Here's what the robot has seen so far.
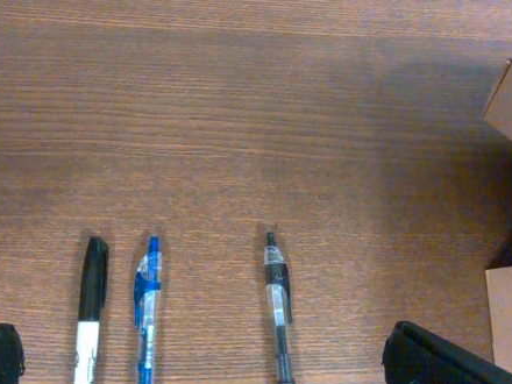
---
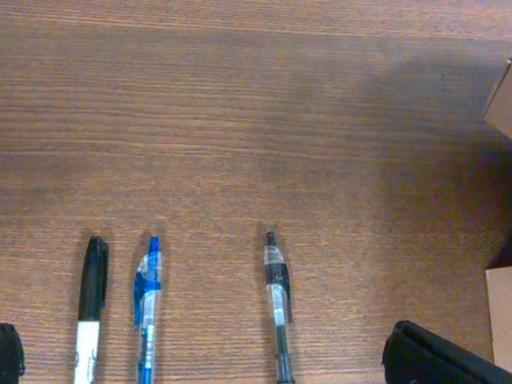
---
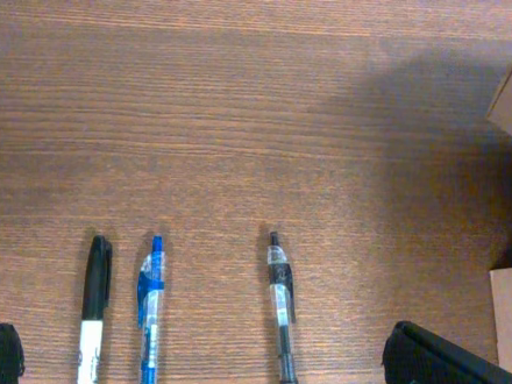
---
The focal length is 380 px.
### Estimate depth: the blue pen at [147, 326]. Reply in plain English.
Seen from the camera, the blue pen at [147, 326] lies at a depth of 8.8 inches.

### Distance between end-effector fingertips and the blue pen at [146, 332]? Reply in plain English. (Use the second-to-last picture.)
The Euclidean distance from the gripper fingertips to the blue pen at [146, 332] is 5.3 inches.

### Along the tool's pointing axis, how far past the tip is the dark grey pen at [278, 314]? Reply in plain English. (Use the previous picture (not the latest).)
In the gripper's forward direction, the gap from the tips to the dark grey pen at [278, 314] measures 4.2 inches.

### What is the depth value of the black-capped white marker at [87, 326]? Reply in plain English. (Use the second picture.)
Along the camera's viewing axis, the black-capped white marker at [87, 326] is 8.5 inches out.

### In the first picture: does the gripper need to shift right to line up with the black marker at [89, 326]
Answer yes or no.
No

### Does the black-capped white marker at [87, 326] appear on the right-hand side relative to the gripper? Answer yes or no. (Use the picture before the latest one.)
No

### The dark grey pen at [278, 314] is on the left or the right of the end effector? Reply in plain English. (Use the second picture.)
Relative to the gripper, the dark grey pen at [278, 314] is on the right.

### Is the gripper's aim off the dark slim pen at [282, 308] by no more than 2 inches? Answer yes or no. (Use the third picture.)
No

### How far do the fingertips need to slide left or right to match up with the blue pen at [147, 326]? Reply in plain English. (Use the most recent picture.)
The lateral move that lines the hand up with the blue pen at [147, 326] is 1.4 inches left.

